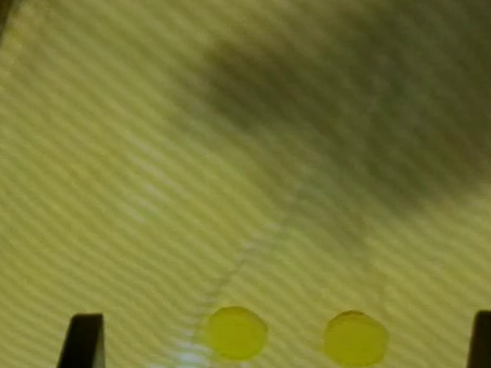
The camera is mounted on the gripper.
Check whether the yellow circle at (236, 334) measures more than 2.3 inches from side to side. Write 1 for yes and 0 for no.
Answer: 0
i need the depth for the yellow circle at (236, 334)
Round it.
Answer: 14 inches
